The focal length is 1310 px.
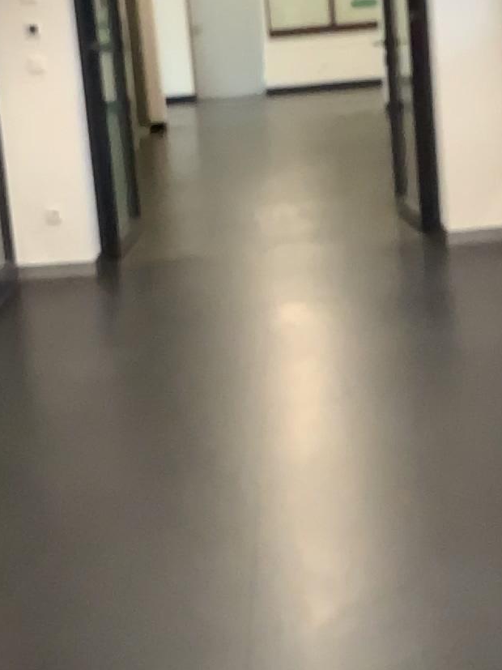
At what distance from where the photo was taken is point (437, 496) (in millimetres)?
3668

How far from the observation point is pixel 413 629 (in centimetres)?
296

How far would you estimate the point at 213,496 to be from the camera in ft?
12.5

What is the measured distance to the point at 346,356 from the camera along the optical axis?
5027 millimetres

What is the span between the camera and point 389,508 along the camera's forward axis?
3614mm

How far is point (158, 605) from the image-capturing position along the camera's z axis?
3182mm
